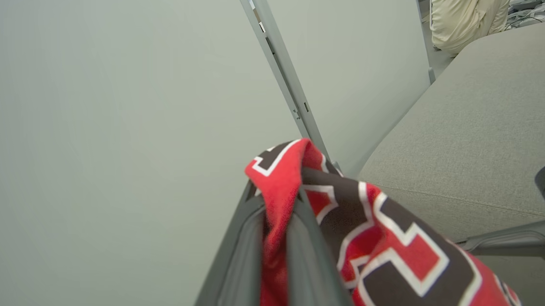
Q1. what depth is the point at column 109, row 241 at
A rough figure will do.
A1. 0.51 meters

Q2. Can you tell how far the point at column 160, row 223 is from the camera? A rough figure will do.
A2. 0.57 meters

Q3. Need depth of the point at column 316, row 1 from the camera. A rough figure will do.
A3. 0.79 meters

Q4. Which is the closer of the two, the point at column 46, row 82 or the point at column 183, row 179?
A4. the point at column 46, row 82

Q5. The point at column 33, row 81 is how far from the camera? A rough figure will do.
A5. 0.40 meters

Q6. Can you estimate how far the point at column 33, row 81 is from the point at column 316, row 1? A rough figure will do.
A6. 0.79 meters

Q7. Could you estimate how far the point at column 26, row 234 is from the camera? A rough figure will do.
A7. 0.41 meters

